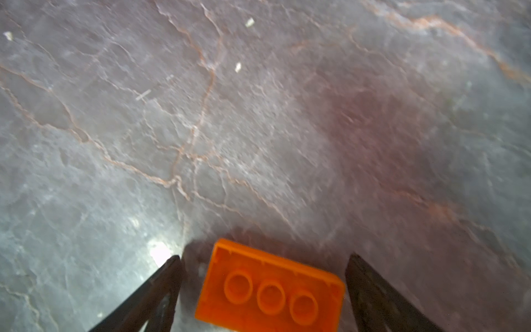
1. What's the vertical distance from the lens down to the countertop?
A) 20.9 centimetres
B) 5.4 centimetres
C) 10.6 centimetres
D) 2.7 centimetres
C
